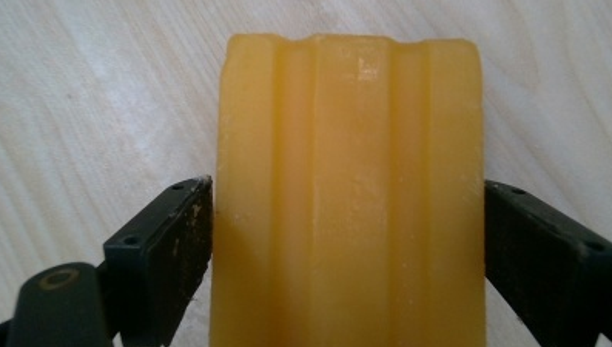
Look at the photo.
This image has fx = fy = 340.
Query: how far away is pixel <591, 102> from the camera in this shot
Give it in inches. Roughly is fine.
Result: 5
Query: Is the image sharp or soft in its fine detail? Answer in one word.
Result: Soft
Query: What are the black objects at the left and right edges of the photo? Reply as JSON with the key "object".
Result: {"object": "gripper fingers"}
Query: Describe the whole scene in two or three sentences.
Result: A yellow-orange block with lengthwise grooves sits between two dark gripper fingers, one on each side. Behind it is a pale surface with a wood grain pattern.
Query: At what distance from the camera does the orange ridged block located at <349, 176> appear (inches)? Roughly is fine.
Result: 3
Query: what is distance of pixel <549, 307> to the camera
Give it in inches. Roughly is fine.
Result: 3
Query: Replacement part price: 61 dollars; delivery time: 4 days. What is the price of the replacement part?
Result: The replacement part costs 61 dollars.
